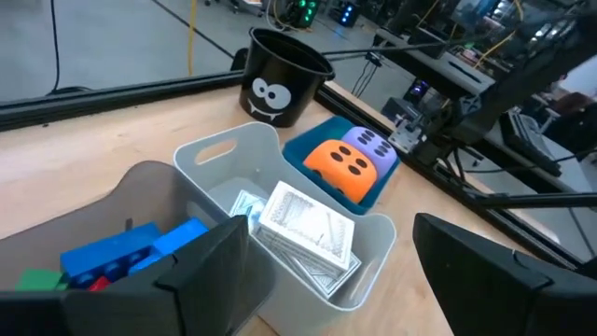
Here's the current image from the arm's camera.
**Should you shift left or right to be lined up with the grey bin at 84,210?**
left

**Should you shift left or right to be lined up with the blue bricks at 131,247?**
left

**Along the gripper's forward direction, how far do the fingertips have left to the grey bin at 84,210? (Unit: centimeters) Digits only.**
9.3

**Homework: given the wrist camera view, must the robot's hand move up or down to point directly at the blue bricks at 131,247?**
down

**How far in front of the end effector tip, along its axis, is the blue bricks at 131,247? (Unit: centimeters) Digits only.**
9.1

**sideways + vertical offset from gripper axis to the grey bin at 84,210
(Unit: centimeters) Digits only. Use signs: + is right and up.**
[-16.4, -4.3]

